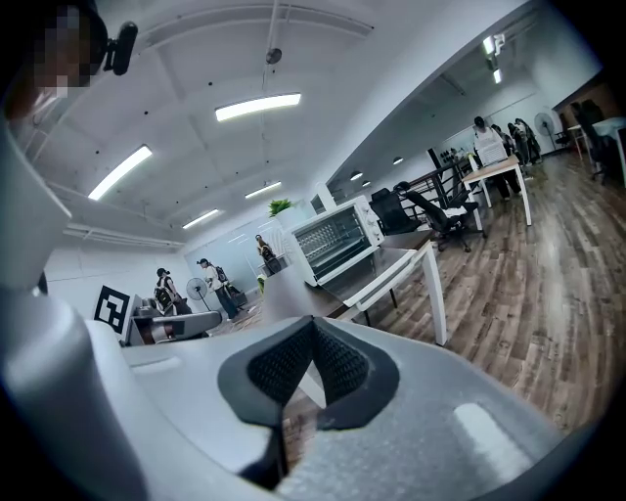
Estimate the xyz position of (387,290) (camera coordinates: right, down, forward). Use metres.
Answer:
(0.235, 0.140, 0.424)

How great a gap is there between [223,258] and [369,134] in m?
5.666

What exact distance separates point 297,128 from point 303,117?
14.97 inches

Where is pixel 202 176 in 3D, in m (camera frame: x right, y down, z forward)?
(-3.042, -1.909, 3.323)

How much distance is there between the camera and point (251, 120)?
2.498 meters

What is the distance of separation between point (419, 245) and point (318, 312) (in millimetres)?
461

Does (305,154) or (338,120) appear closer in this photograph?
(338,120)

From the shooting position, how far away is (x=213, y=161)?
10.111 ft

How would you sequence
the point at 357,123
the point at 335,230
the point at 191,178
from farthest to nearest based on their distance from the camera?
1. the point at 191,178
2. the point at 357,123
3. the point at 335,230

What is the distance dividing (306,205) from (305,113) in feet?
11.067

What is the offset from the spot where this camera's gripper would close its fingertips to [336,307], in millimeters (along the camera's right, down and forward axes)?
(75, 122, 289)

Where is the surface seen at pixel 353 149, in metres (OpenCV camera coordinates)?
(0.878, -2.079, 2.803)

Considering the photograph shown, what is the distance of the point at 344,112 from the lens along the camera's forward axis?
7.635 ft

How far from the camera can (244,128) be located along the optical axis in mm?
2612

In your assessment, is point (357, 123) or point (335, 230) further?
point (357, 123)

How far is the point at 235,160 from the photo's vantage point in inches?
138.21

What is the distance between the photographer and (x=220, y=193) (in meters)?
4.582

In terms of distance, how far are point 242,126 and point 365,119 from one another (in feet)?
8.372

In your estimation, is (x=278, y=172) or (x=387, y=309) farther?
(x=278, y=172)

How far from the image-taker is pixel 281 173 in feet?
17.124

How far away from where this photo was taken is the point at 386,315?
46.49 inches

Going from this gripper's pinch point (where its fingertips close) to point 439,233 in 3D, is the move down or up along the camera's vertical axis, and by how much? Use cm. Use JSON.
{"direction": "up", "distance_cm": 23.3}

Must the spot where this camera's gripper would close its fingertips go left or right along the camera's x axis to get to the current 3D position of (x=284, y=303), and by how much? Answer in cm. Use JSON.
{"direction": "left", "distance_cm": 11.6}

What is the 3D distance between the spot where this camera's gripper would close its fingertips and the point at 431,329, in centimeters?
122.0

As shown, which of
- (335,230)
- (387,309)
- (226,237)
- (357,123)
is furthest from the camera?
(226,237)

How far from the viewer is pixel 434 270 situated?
1.896 ft

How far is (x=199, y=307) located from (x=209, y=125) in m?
5.369
